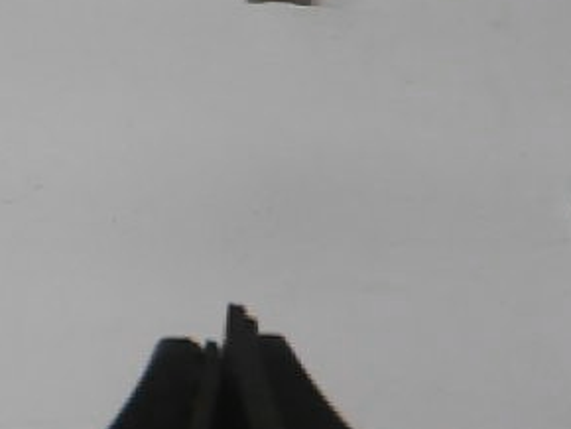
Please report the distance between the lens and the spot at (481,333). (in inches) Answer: The spot at (481,333) has a depth from the camera of 14.6in.
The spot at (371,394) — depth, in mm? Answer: In camera coordinates, the spot at (371,394) has a depth of 352mm.
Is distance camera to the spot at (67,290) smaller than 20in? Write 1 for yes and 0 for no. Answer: 1
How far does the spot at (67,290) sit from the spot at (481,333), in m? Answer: Between the spot at (481,333) and the spot at (67,290), the distance is 0.157m.
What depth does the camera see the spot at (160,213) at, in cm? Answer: The spot at (160,213) sits 38.6cm from the camera.
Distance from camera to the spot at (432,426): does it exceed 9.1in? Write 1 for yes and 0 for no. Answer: 1
